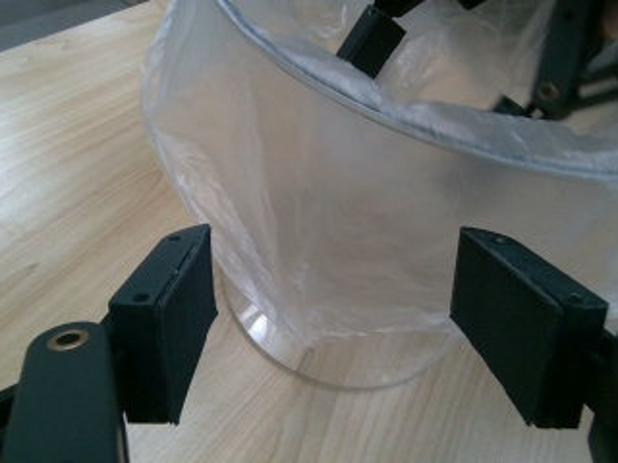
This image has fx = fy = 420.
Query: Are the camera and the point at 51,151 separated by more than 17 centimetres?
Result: Yep.
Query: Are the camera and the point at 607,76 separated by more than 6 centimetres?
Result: Yep.
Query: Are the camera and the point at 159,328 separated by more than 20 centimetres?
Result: Nope.
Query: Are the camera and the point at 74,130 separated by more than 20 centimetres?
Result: Yep.
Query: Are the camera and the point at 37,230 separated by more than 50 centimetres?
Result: Nope.
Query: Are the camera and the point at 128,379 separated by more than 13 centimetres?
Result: Nope.
